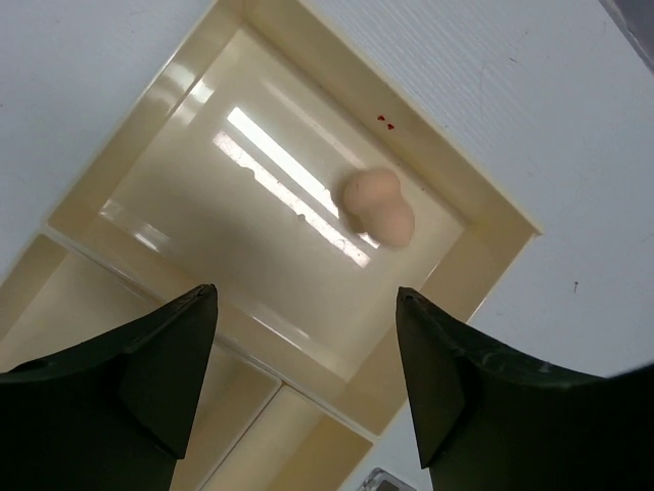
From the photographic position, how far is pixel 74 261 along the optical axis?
0.259 meters

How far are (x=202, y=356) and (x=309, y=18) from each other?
6.92 inches

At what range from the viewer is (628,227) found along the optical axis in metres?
0.345

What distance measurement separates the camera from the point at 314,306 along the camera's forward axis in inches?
11.73

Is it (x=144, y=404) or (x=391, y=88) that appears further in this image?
(x=391, y=88)

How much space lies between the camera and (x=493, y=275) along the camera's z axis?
254 millimetres

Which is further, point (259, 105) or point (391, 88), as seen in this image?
point (259, 105)

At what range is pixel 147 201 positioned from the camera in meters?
0.263

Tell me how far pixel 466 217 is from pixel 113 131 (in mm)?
240

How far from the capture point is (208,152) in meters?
0.266

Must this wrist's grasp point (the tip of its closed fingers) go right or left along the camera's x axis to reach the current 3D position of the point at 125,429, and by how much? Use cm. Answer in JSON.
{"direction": "left", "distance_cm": 3.5}

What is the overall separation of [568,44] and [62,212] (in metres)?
0.366

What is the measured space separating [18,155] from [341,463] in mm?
282

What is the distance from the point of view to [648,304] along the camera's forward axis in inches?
14.31

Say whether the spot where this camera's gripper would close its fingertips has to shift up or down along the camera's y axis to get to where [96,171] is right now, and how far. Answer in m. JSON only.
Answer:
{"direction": "up", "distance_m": 0.057}

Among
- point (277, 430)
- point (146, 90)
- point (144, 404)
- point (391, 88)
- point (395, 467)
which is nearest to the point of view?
point (144, 404)

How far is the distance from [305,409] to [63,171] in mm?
237

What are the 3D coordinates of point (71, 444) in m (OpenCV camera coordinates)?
(-0.041, 0.032, 0.065)

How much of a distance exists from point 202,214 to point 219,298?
60mm

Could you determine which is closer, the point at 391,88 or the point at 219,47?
the point at 391,88

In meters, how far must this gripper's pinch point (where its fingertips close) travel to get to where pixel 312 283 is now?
0.146

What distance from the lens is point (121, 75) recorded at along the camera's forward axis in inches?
9.85

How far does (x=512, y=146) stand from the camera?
31.1 centimetres

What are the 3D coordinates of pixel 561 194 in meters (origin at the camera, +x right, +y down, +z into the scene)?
(0.199, -0.045, 0.327)

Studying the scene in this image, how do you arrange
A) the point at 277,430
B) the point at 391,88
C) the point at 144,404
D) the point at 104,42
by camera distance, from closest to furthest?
the point at 144,404, the point at 391,88, the point at 104,42, the point at 277,430

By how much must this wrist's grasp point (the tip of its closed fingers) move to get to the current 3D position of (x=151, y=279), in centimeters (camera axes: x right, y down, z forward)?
(-9.2, 0.1, 8.3)

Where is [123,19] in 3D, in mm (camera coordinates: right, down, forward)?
(-121, -142, 245)
